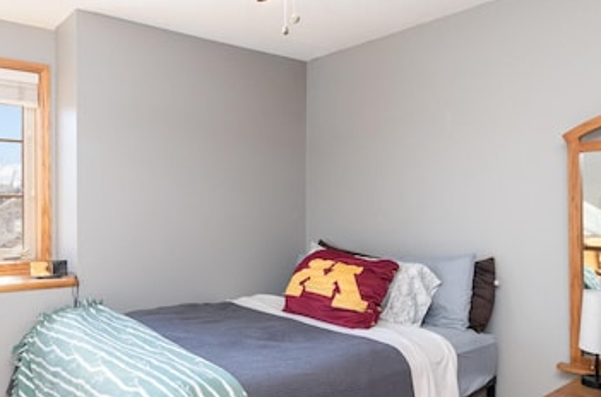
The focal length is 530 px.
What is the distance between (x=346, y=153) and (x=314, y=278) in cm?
115

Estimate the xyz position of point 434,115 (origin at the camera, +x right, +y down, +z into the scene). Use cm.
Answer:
(80, -50, 343)

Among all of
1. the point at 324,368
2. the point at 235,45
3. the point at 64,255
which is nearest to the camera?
the point at 324,368

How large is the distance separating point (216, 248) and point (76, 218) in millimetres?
997

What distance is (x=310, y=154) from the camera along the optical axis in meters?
4.20

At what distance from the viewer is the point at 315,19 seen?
3310 millimetres

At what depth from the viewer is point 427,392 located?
8.08ft

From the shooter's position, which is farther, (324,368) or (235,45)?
(235,45)

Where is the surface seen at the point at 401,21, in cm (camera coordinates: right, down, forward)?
(59, -107, 342)

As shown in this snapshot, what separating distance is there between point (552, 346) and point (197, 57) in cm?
269

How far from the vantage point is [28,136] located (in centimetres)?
324

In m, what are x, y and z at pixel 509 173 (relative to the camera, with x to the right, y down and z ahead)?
(1.12, -0.13, 3.10)

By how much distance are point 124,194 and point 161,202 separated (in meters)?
0.27

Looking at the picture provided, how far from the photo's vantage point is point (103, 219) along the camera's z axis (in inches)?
121

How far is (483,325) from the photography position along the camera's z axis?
303 centimetres

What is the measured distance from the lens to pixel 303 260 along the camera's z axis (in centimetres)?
342

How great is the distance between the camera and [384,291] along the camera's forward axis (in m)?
2.91

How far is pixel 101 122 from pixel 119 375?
175 cm

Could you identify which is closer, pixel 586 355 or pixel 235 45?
pixel 586 355

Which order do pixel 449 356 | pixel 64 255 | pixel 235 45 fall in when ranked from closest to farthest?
pixel 449 356 < pixel 64 255 < pixel 235 45

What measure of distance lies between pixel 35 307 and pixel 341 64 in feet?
8.64

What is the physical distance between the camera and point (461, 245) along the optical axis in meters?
3.27

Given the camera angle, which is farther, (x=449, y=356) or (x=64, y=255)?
(x=64, y=255)
